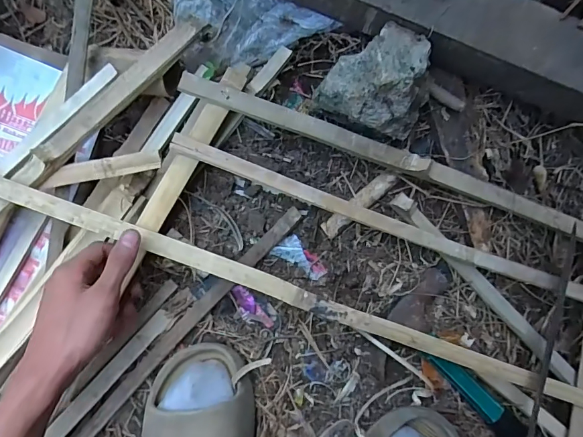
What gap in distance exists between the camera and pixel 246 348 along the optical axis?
17.78 inches

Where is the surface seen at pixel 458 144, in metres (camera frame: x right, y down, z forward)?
(0.178, -0.079, 0.438)

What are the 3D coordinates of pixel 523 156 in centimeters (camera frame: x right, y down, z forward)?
(25.7, -6.9, 45.5)

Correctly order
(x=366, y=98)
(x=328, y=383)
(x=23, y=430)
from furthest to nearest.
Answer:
(x=328, y=383)
(x=366, y=98)
(x=23, y=430)

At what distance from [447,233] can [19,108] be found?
50.2 centimetres

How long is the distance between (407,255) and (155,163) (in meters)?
0.288

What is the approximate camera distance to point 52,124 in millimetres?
399

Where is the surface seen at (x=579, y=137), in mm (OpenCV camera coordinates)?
(332, -93, 472)

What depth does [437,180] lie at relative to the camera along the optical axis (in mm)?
422

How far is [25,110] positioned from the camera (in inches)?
18.16

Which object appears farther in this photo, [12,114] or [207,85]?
[12,114]

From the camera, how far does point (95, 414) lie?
456 millimetres

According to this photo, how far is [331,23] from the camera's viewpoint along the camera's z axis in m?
0.435

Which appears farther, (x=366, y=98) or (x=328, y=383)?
(x=328, y=383)

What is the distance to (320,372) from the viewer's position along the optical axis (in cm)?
44.9

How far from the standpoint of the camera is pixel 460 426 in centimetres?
44.6

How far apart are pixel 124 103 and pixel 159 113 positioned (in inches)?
2.16

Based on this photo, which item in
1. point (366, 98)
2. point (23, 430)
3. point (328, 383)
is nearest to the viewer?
point (23, 430)

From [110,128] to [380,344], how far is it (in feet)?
1.245

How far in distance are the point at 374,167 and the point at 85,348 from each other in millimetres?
334

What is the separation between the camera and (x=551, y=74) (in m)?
0.368

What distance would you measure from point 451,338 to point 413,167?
0.195 m
